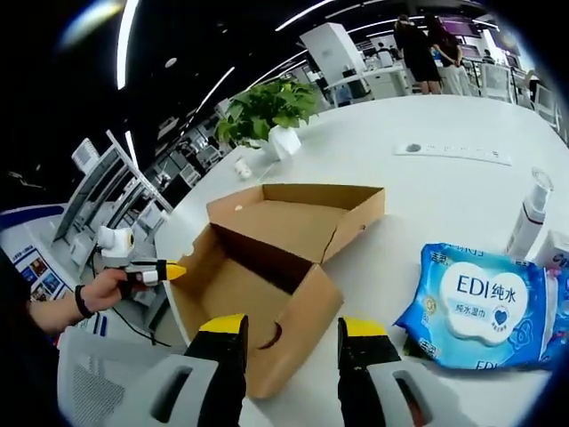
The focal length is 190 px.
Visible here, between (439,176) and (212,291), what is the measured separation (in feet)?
1.58

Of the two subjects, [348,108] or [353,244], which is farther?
[348,108]

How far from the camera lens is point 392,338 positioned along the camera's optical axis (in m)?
0.15

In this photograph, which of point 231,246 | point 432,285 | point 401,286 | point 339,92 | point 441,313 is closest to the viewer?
point 441,313

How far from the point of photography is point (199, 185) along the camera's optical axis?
1333 mm

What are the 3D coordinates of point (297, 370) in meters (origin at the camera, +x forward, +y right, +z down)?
(0.173, 0.006, 0.163)

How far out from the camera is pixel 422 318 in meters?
0.12

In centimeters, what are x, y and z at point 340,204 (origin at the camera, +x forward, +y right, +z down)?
(30.3, 8.0, -4.1)

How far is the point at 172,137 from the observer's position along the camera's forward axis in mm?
4477

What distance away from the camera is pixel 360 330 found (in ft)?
0.26

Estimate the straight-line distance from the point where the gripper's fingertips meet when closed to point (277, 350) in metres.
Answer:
0.06

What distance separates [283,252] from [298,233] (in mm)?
88

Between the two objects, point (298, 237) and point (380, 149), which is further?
point (380, 149)

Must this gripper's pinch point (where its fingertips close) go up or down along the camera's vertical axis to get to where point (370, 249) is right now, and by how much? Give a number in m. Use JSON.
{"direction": "up", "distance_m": 0.027}

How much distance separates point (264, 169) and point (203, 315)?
57.2 centimetres

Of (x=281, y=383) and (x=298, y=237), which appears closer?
(x=281, y=383)

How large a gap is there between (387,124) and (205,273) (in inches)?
25.87

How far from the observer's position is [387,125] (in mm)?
474

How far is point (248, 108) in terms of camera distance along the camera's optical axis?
49.2 centimetres

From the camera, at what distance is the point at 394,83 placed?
1881 millimetres

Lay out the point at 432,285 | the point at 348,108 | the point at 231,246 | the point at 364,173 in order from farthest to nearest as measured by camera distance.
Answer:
the point at 348,108
the point at 231,246
the point at 364,173
the point at 432,285

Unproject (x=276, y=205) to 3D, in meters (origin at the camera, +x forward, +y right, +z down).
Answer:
(0.405, -0.034, -0.052)

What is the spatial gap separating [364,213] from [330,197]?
121 millimetres

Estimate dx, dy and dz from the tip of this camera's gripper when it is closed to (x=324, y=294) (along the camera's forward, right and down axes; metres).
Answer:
(0.045, 0.021, 0.008)

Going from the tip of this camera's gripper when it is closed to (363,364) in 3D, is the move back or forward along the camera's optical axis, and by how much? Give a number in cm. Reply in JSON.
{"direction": "back", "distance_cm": 7.4}

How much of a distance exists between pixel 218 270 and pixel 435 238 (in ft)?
1.31

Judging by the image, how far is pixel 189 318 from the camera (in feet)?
0.74
